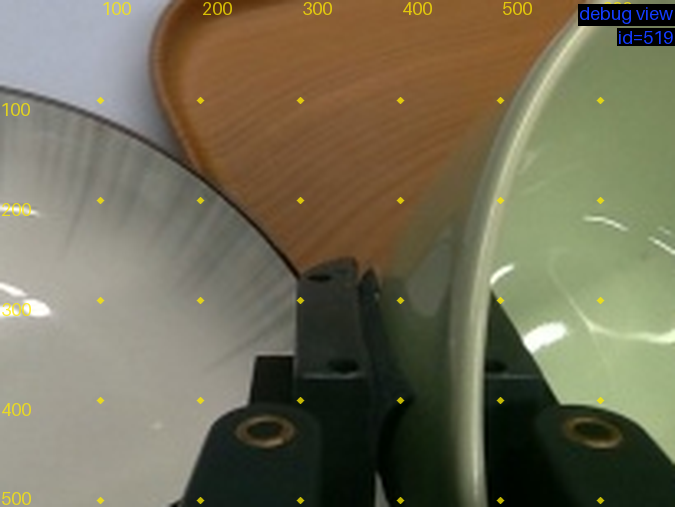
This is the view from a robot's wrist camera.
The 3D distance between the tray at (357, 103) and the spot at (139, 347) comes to 98 mm.
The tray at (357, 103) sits 215 mm from the camera.
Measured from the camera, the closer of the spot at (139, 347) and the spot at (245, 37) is the spot at (139, 347).
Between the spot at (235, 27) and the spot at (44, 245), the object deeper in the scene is the spot at (235, 27).
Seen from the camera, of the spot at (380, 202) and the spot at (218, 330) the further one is the spot at (380, 202).
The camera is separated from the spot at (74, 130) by 157 mm.
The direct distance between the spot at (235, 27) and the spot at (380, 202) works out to 66 mm.
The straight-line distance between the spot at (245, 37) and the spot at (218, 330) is 91 mm.
